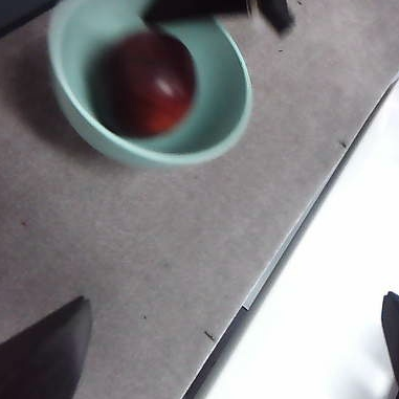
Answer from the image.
Does the bowl near (221,119) lie left or right of the jaws?
Answer: Left for the bowl near (221,119).
Looking at this frame, should the TCP go left to align with the plum near (149,83)? True or false?
Answer: true
In the picture from the camera on the wrist, what's the up/down difference between the plum near (149,83) and the gripper's direction line? No need to be exact.
Answer: 3 centimeters up.
